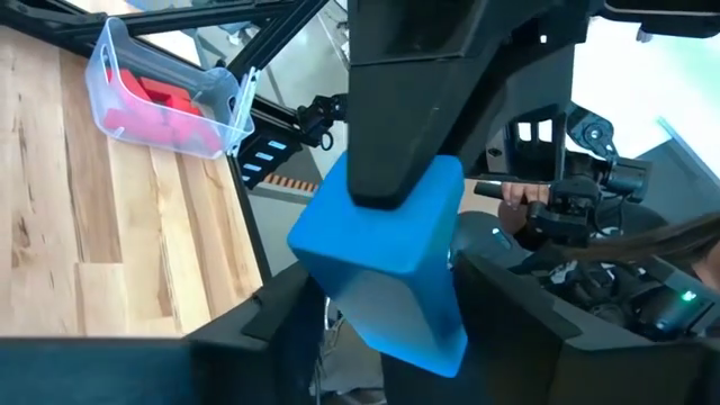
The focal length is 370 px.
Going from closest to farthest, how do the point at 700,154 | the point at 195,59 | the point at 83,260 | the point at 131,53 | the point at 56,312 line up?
the point at 56,312 < the point at 83,260 < the point at 131,53 < the point at 195,59 < the point at 700,154

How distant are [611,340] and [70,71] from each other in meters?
0.60

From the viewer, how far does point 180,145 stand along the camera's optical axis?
51.9 centimetres

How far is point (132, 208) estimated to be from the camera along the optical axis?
0.42 metres

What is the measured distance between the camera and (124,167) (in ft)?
1.45

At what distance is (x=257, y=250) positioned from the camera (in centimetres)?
54.3

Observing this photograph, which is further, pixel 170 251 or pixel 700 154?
pixel 700 154

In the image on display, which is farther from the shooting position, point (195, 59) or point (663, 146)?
point (663, 146)

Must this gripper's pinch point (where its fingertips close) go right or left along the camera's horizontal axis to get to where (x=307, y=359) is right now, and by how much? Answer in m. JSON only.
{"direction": "left", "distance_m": 0.022}

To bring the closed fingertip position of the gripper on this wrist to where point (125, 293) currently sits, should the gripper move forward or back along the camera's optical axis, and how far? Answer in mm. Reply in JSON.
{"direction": "forward", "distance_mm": 256}

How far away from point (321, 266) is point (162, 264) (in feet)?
1.32

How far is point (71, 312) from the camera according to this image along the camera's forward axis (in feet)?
1.05

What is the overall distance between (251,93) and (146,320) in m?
0.39

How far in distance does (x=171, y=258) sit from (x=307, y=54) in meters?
3.18

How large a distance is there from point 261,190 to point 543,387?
2.06 m

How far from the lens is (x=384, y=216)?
0.08 metres

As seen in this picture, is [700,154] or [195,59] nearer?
[195,59]

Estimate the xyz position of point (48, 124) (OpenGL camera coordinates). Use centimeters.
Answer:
(-34.6, 9.0, -39.7)

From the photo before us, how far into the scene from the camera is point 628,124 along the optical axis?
289.8 centimetres

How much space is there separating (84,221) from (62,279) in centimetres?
6.8

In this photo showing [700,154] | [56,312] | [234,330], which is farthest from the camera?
[700,154]

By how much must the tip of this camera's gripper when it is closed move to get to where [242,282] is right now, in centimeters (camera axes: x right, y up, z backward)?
(-17.2, -8.4, -38.0)

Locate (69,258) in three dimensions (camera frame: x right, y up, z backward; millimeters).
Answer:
(-279, -50, -343)

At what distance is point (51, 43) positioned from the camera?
453 millimetres

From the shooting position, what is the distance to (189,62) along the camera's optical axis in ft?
2.00

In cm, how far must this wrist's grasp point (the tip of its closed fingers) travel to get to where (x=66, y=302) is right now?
35.5

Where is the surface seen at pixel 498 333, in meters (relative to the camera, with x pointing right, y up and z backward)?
(0.030, -0.028, -0.081)
